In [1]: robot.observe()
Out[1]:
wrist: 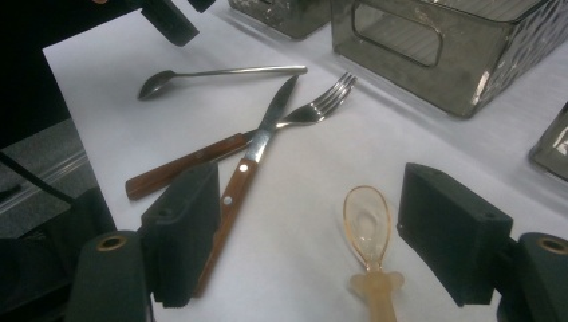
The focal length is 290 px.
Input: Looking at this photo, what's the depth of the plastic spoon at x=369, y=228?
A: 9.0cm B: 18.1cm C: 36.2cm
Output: B
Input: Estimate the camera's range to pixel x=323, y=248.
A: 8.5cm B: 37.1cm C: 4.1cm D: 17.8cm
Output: D
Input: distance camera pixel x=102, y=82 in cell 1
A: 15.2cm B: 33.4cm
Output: B
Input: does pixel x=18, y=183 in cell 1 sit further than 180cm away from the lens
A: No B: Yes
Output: A
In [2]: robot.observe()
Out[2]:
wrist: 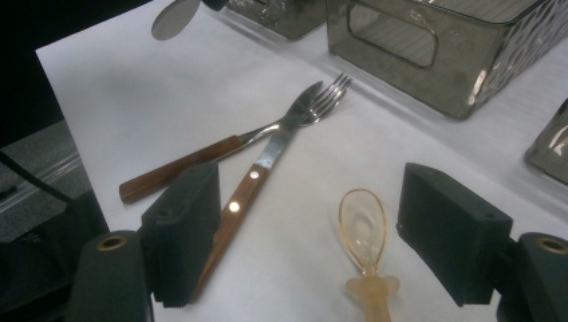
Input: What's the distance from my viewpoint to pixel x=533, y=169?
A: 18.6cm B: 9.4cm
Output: A
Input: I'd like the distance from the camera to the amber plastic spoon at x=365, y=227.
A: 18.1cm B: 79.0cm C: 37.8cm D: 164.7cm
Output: A
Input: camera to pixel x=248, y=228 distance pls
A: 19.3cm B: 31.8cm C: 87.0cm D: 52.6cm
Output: A
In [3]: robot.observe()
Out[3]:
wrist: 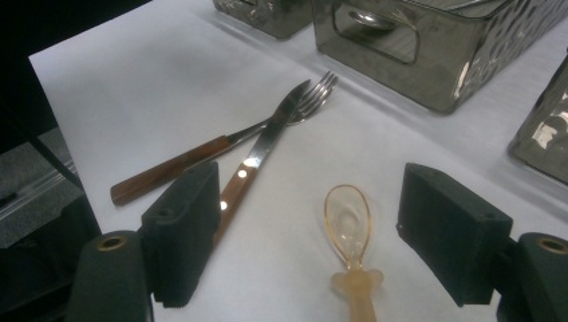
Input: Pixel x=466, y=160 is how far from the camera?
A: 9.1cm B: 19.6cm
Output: B
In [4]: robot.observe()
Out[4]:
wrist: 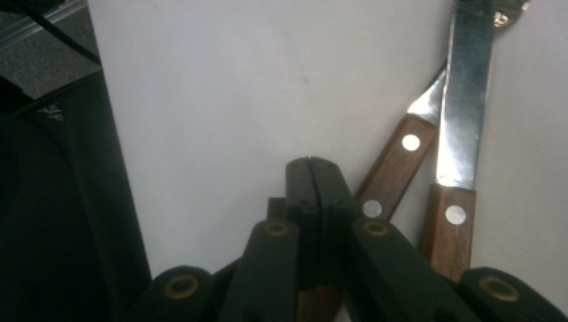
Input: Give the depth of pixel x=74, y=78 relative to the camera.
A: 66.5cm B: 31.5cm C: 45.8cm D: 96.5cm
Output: D
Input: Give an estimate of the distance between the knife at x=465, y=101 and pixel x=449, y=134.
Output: 1.4cm
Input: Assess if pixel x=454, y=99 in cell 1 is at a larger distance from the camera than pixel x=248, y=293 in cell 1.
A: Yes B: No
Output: A
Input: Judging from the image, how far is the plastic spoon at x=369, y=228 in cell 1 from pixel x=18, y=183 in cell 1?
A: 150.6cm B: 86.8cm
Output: A
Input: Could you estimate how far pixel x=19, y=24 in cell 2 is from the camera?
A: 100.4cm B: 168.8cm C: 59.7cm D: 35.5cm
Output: A
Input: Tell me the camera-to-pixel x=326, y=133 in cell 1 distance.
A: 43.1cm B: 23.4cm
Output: B
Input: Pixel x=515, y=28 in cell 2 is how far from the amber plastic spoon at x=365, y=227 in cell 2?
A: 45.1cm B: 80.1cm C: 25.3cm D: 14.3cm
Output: D
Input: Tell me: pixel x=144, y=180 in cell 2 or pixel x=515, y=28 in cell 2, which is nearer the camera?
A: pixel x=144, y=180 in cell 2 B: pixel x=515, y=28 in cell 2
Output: B
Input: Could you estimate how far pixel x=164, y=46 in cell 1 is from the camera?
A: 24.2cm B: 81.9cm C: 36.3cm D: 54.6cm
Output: C
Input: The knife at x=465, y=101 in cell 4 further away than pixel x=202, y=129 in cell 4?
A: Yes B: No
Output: B
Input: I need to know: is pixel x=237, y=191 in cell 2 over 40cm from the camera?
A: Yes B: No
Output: B
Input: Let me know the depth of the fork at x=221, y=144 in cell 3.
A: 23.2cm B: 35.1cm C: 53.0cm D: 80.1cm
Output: A
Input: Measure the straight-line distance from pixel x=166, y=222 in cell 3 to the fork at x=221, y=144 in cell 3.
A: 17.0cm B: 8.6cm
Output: A
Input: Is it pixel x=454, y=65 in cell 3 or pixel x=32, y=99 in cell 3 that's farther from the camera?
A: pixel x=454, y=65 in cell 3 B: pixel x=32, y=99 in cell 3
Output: B
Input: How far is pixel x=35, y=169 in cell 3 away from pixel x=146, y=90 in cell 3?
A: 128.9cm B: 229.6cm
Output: A
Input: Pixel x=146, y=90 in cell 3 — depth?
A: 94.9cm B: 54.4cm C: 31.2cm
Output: C
